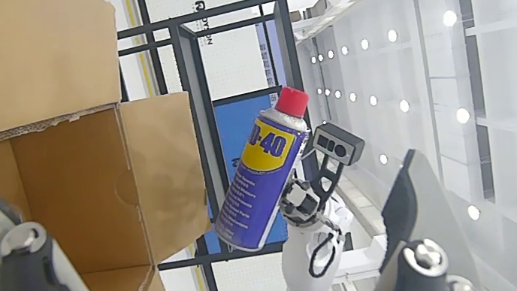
Give me the width of the can, please. I need it in m. Roughly is fine. Number only.
0.06
how long is the thing, the can
I need it in m. Roughly is fine. Number only.
0.20
